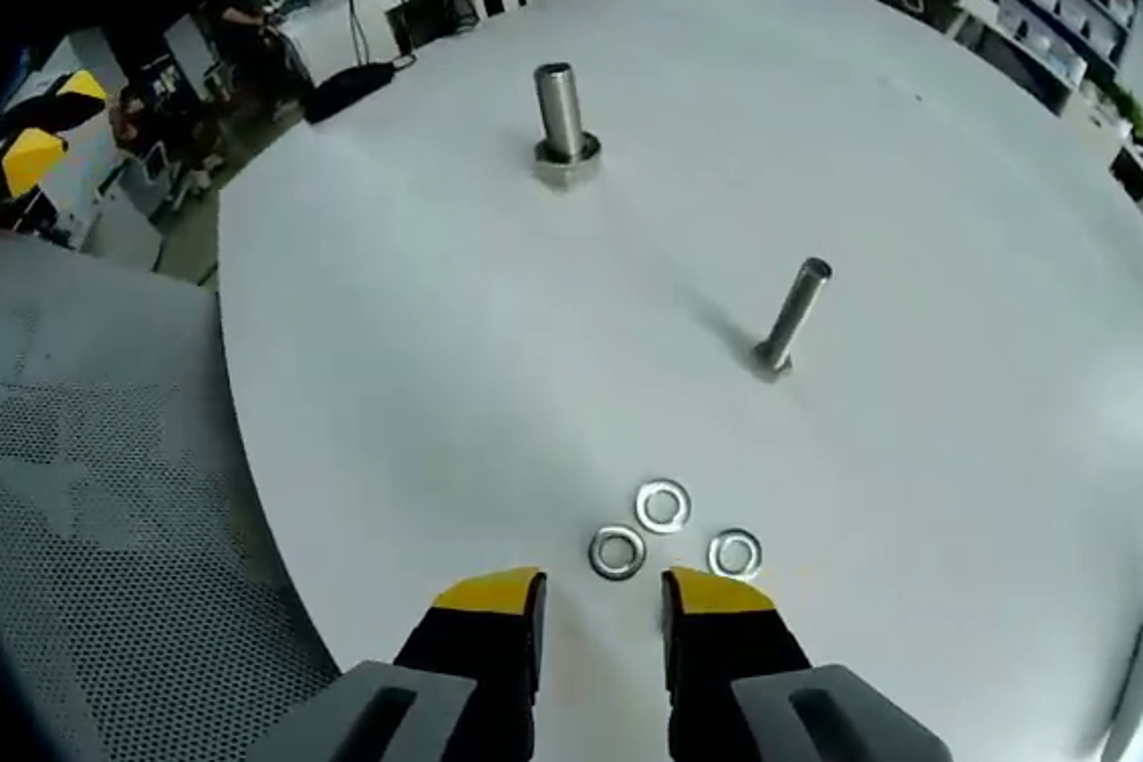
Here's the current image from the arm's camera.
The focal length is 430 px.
What does the washer @ (617, 573) measure across (meters)? -> 0.019 meters
What depth would a depth sensor at the camera report for the washer @ (617, 573) (meters)? -> It's roughly 0.134 meters from the lens.
